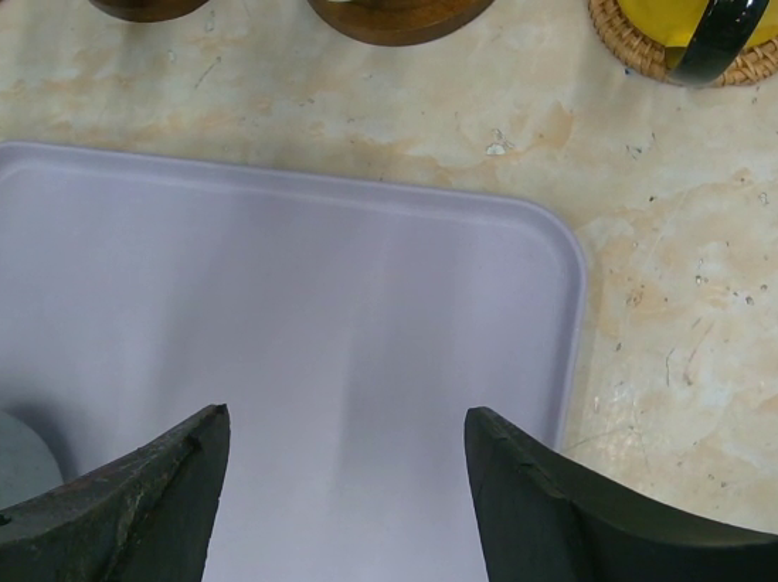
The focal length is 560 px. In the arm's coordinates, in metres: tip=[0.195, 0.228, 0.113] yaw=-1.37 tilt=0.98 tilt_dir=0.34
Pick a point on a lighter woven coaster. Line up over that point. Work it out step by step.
Lighter woven coaster: at (634, 48)
Spot straight below the gripper: (395, 411)
Error right in the image ≈ 0.102 m
Error up in the image ≈ 0.152 m
Image right, in the arm's axes = (cos(yaw), sin(yaw)) = (cos(-1.37), sin(-1.37)) = (0.199, -0.980)
Image up, in the arm's axes = (-sin(yaw), cos(yaw)) = (0.980, 0.199)
Move = error right × image right + error up × image up = 0.102 × (0.199, -0.980) + 0.152 × (0.980, 0.199) = (0.169, -0.070) m
Target = tip + move = (0.195, 0.228) + (0.169, -0.070) = (0.364, 0.158) m
Length of the move = √(0.169² + (-0.070)²) = 0.183 m
Already lined up (within 0.02 m)? 0.183 ≥ 0.02, so no
